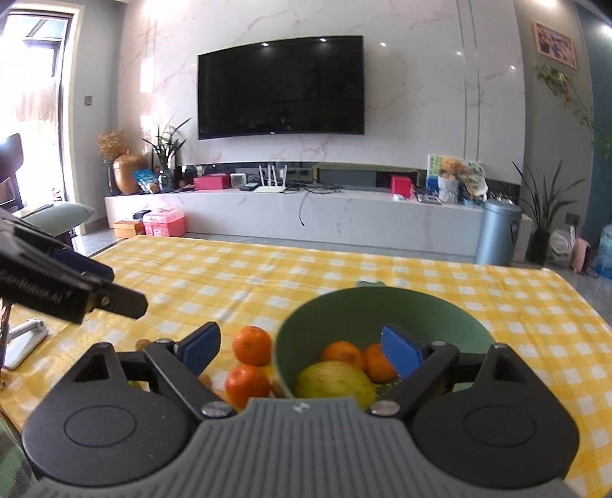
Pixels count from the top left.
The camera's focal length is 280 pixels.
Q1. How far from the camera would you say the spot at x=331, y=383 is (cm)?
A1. 20.8 cm

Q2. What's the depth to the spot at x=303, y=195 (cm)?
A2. 175.2 cm

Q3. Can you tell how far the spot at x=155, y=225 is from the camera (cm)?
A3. 190.3 cm

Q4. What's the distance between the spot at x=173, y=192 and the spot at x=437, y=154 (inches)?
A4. 77.4 in

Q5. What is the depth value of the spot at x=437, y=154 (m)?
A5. 1.682 m

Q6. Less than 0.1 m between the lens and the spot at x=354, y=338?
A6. no

